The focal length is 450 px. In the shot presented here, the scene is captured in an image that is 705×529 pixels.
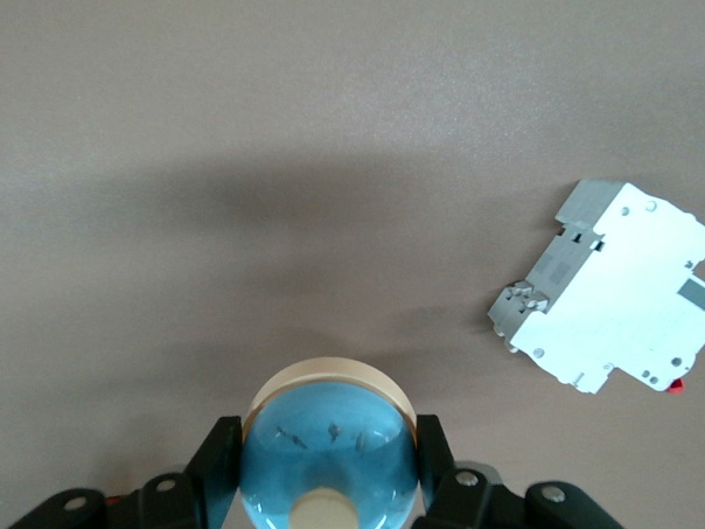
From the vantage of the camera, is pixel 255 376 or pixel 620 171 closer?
pixel 620 171

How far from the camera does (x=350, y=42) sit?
183 mm

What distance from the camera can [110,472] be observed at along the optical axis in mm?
233

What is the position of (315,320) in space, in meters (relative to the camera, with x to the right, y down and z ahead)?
(-0.017, 0.026, 0.211)

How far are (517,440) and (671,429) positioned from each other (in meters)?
0.076

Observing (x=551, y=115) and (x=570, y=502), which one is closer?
(x=570, y=502)

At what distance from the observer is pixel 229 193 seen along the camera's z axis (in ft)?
0.651

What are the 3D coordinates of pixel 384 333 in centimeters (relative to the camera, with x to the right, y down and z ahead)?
(1.5, 3.2, 21.1)

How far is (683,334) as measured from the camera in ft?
0.564

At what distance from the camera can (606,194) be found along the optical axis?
16.8 centimetres

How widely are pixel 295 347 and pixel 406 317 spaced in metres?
0.054

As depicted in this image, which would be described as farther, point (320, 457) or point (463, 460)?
point (463, 460)

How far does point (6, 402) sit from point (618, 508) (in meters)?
0.317

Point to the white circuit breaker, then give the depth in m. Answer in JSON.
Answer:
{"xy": [608, 287], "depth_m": 0.169}

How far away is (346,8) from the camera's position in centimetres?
18.0

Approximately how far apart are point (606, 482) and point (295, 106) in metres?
0.239

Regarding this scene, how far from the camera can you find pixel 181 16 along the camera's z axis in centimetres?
18.3

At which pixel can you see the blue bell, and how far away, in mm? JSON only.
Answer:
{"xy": [329, 450], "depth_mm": 129}

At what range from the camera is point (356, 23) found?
7.15 inches
